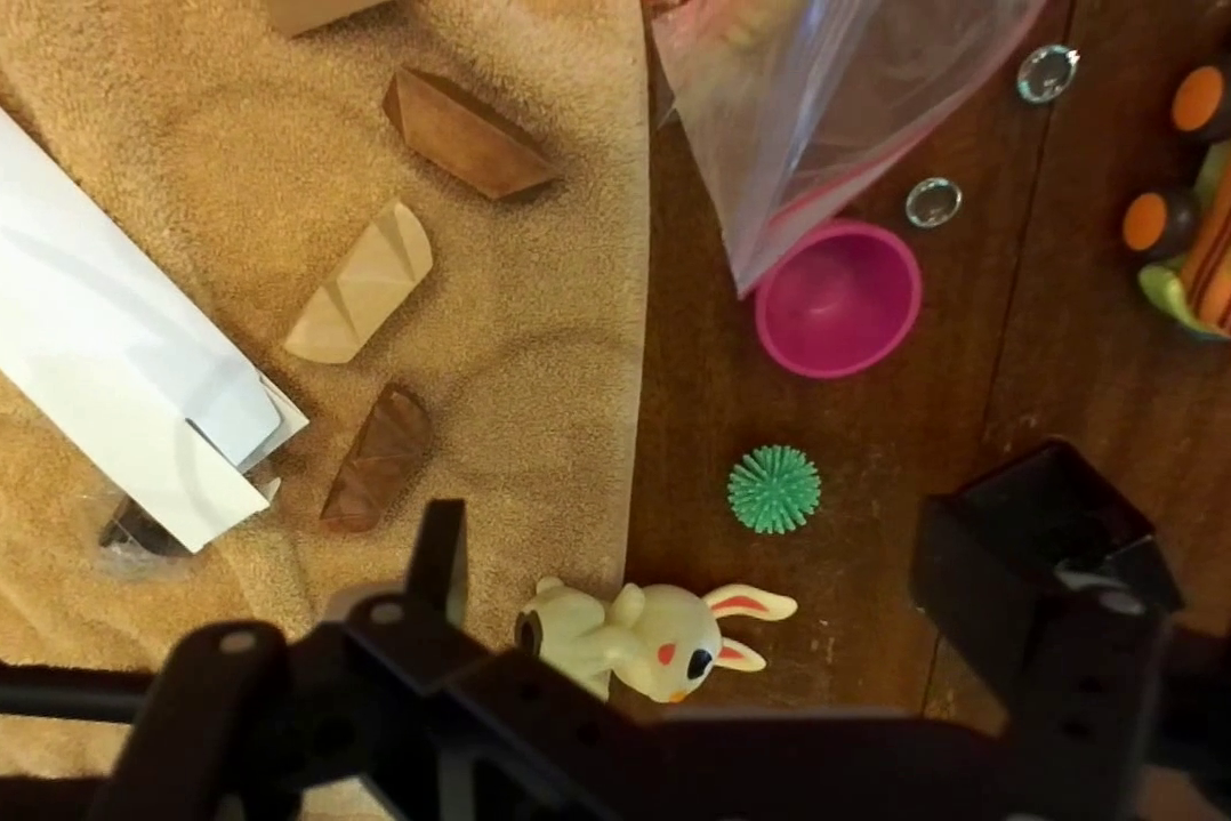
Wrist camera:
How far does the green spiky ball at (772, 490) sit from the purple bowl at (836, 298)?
Looks like 83mm.
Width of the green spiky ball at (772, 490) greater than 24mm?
Yep
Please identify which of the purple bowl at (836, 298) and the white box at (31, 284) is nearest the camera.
The white box sits closer.
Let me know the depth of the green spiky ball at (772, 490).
355mm, roughly.
